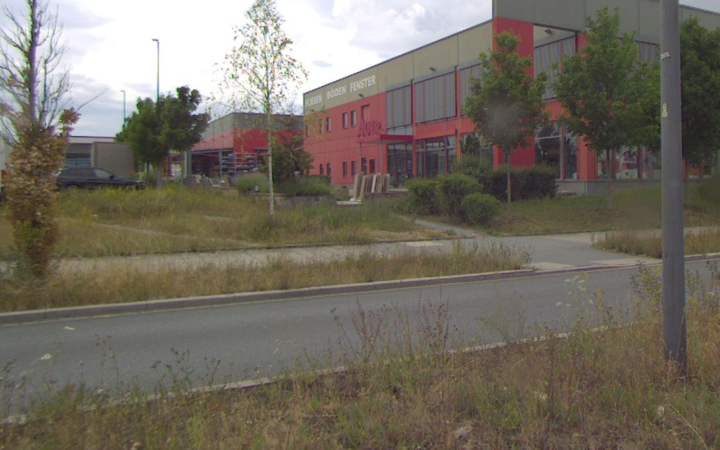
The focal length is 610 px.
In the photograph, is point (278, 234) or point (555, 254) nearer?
point (555, 254)

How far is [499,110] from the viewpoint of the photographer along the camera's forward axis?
800 inches

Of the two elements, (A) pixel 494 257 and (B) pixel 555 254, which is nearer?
(A) pixel 494 257

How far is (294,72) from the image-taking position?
17.6 metres

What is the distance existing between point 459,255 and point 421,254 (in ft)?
2.59

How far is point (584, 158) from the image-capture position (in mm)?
32389

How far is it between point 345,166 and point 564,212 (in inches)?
1651

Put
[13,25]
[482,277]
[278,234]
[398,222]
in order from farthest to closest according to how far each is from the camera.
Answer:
[398,222], [278,234], [482,277], [13,25]

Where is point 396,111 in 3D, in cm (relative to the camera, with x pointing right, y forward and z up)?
(314, 5185, 940)

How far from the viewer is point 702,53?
2382cm

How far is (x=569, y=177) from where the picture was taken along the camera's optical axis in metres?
33.4

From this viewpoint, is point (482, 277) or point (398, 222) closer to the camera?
point (482, 277)

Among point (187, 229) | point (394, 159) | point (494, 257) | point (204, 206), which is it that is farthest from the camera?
point (394, 159)

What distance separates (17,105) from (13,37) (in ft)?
2.94

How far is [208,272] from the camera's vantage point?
9958 mm

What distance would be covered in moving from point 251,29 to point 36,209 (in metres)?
9.18

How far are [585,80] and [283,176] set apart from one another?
12672 millimetres

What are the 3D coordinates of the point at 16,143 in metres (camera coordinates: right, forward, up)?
(-4.69, 8.94, 1.11)

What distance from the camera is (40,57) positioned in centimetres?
887

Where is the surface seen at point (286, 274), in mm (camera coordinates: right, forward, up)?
(-1081, 9540, -707)

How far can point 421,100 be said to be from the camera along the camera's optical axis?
47820 mm

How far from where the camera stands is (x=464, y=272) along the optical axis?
10.3m

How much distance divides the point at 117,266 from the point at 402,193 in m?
16.1
